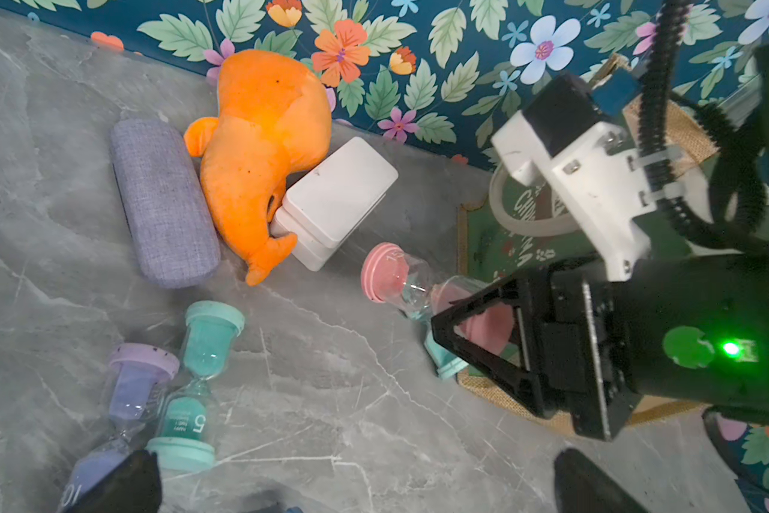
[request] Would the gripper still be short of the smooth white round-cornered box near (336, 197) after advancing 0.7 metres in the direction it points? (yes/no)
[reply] no
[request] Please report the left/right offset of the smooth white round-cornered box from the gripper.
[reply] left 0.026 metres
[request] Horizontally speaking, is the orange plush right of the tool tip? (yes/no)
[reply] no
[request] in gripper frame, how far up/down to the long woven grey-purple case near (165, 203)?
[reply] down 0.032 metres
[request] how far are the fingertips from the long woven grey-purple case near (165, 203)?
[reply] ~0.285 metres
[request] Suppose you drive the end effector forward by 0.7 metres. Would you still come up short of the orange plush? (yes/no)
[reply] no
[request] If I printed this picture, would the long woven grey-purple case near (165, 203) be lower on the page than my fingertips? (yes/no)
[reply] no
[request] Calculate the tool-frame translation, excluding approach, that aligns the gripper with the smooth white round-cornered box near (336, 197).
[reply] left 0.026 metres, down 0.054 metres
